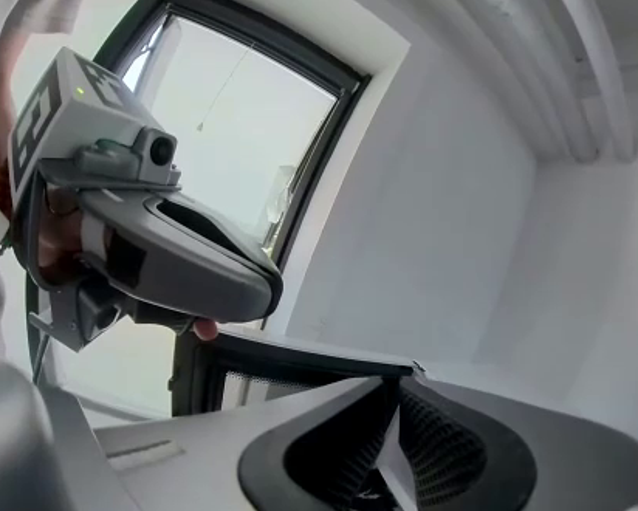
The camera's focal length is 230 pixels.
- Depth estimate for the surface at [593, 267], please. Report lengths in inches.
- Roughly 21.2 inches from the viewpoint.
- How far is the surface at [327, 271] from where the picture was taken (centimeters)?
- Depth: 66.5 centimeters.
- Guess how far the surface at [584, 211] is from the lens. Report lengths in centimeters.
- Roughly 61.9 centimeters from the viewpoint.
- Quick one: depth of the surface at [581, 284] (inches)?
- It's 22.7 inches away.
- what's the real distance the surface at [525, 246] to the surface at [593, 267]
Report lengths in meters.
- Roughly 0.374 meters in a straight line.
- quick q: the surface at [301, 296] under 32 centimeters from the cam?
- No.
